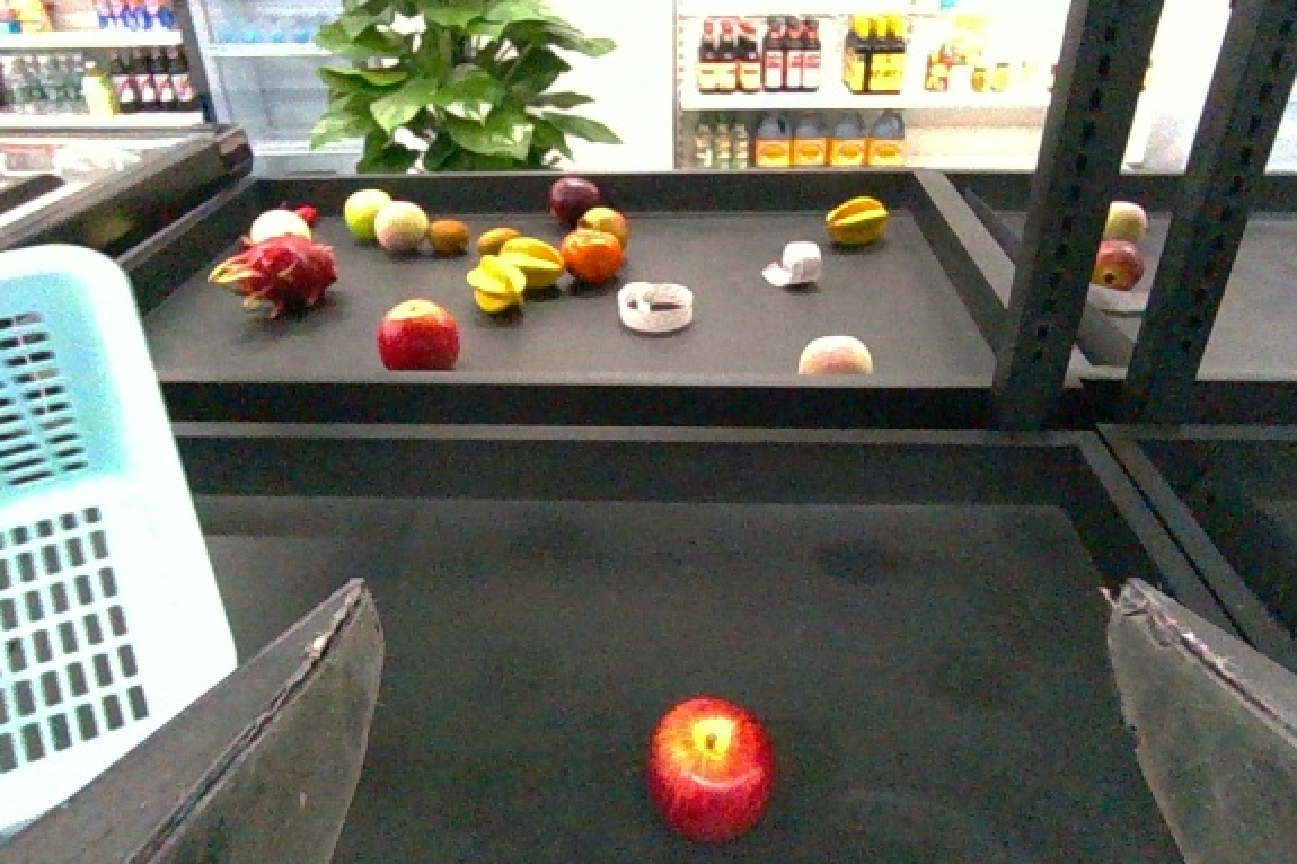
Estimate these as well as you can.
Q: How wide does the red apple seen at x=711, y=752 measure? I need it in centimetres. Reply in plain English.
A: The physical width of the red apple seen at x=711, y=752 comes out to 7.5 cm.
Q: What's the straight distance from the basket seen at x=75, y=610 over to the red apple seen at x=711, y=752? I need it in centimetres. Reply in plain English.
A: Measured in 3D, the distance from the basket seen at x=75, y=610 to the red apple seen at x=711, y=752 is 37.0 cm.
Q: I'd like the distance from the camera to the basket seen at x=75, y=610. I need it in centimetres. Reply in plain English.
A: Measured from the camera, the basket seen at x=75, y=610 is 50.0 cm away.
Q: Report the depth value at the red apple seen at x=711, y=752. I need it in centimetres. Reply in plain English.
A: The red apple seen at x=711, y=752 has a depth from the camera of 52.3 cm.
